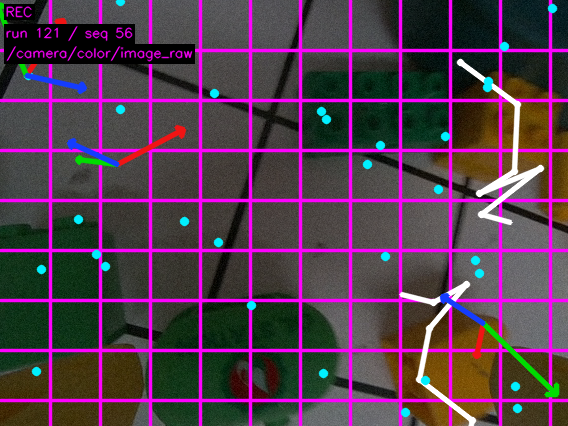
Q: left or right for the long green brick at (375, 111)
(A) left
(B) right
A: B
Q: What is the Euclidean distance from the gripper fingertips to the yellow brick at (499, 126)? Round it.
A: 5 inches
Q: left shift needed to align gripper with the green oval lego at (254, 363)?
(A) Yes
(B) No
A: A
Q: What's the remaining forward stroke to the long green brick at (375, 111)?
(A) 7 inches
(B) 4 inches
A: B
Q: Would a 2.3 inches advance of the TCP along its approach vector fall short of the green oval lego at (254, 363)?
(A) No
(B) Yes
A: A
